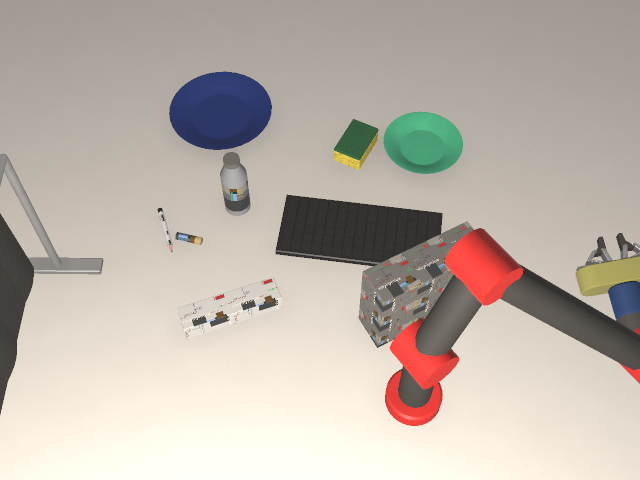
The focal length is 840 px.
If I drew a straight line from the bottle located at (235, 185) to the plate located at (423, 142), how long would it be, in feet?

1.4 ft.

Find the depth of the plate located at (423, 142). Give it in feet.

5.6 ft.

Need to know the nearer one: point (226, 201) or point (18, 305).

Point (18, 305).

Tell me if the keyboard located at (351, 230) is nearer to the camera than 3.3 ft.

No.

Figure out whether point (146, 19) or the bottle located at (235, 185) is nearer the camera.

The bottle located at (235, 185).

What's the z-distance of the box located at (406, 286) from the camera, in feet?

4.4 ft.

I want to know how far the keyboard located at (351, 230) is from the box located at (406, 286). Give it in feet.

0.9 ft.

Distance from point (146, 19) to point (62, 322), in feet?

2.5 ft.

